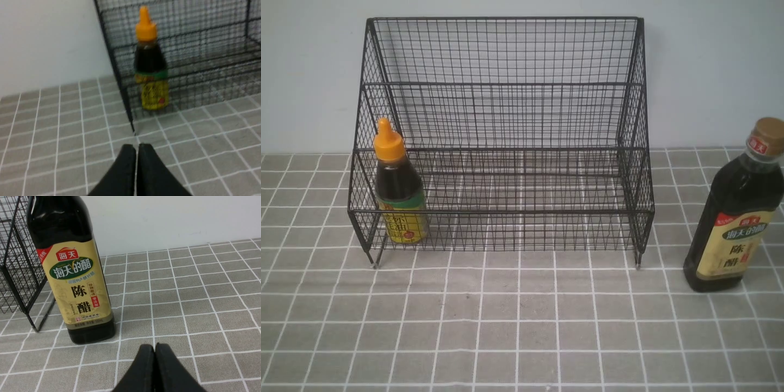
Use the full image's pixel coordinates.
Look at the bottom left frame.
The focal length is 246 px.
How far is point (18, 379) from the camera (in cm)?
32.8
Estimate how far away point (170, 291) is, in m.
0.444
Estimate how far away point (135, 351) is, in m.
0.340
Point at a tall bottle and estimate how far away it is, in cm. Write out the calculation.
Pixel: (73, 278)
Endpoints: (45, 274), (100, 259)
Size in the image = sqrt((100 - 45)^2 + (274 - 259)^2) = 57 px
True size: about 6.7 cm
Distance = focal length * true size / size in the image = 246 * 6.7 / 57 = 28.9 cm
